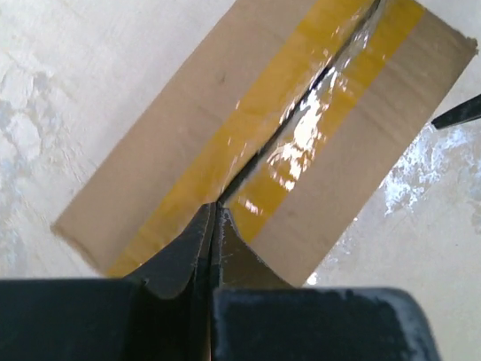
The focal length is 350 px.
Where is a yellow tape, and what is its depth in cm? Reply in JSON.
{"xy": [327, 27], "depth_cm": 17.0}
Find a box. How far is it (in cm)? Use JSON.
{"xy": [324, 7], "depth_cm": 17.0}
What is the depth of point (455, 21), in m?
0.317
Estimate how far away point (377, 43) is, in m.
0.170
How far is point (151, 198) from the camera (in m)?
0.172
